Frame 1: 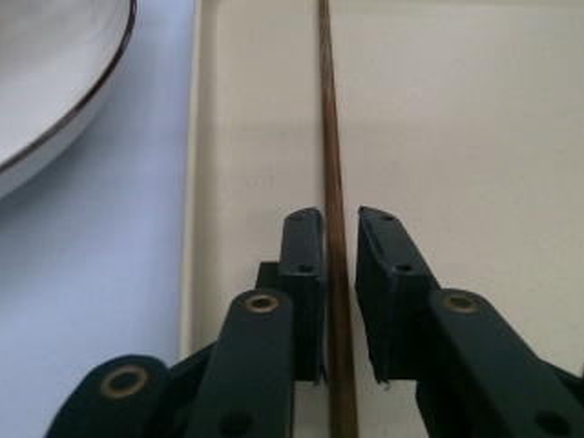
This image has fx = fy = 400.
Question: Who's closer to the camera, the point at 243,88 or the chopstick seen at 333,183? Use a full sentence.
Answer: Of the point at 243,88 and the chopstick seen at 333,183, the shallower in depth is the chopstick seen at 333,183.

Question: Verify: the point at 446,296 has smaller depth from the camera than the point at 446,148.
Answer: yes

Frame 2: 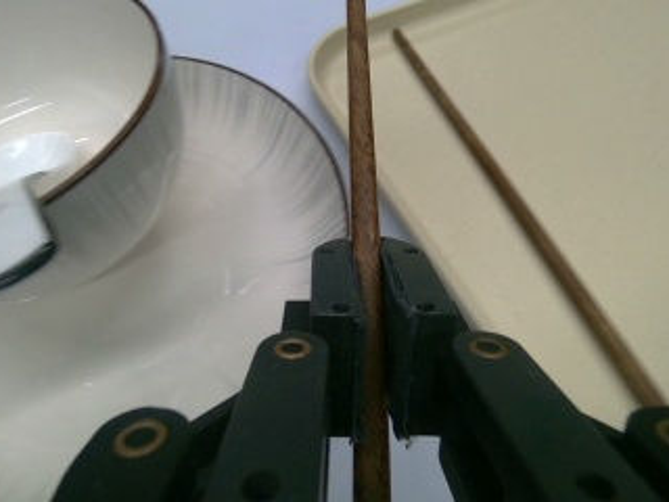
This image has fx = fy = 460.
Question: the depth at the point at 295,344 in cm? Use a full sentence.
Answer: The distance from the camera to the point at 295,344 is 7.3 centimetres.

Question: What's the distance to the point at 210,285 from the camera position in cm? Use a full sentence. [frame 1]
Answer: The point at 210,285 lies at roughly 11.1 centimetres from the camera.

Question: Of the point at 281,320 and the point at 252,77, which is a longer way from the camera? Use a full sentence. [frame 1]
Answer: Of the point at 281,320 and the point at 252,77, the more distant from the viewpoint is the point at 252,77.

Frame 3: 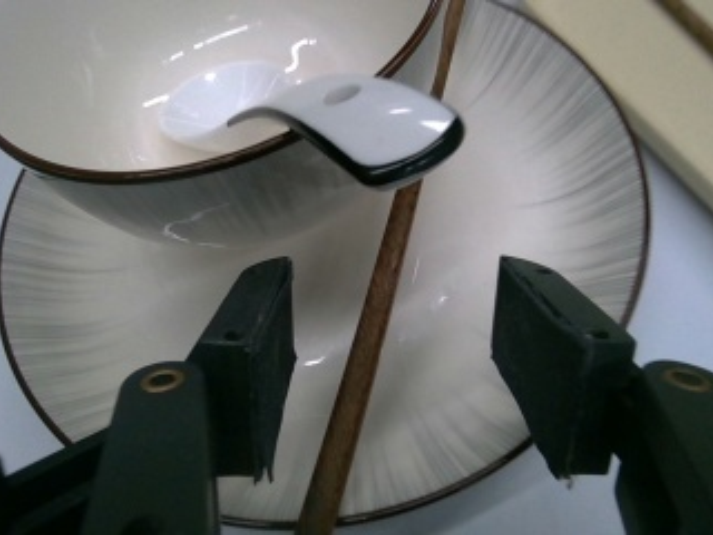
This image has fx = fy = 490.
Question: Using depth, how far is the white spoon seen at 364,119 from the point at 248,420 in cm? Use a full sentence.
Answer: The direct distance between the white spoon seen at 364,119 and the point at 248,420 works out to 4.8 centimetres.

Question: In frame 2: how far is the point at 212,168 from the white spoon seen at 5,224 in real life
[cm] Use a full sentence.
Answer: A string stretched from the white spoon seen at 5,224 to the point at 212,168 would measure 11.2 centimetres.

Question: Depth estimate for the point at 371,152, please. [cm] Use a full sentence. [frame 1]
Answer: From the lens, the point at 371,152 is about 14.1 centimetres away.

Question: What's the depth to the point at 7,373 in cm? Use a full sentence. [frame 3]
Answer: The distance between the camera and the point at 7,373 comes out to 15.3 centimetres.

